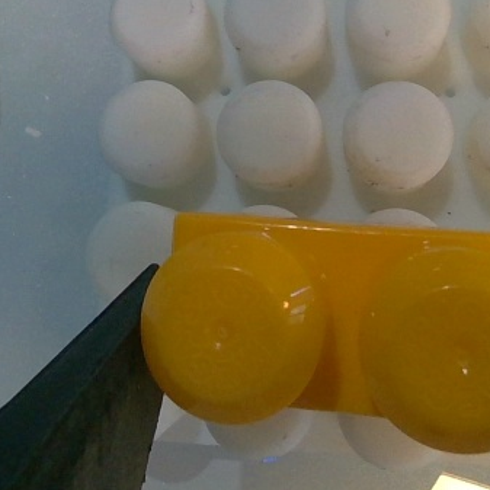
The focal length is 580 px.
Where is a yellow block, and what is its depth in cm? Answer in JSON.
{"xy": [425, 329], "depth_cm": 7.5}
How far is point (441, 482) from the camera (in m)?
0.150
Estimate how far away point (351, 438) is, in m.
0.130
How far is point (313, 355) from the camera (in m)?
0.079
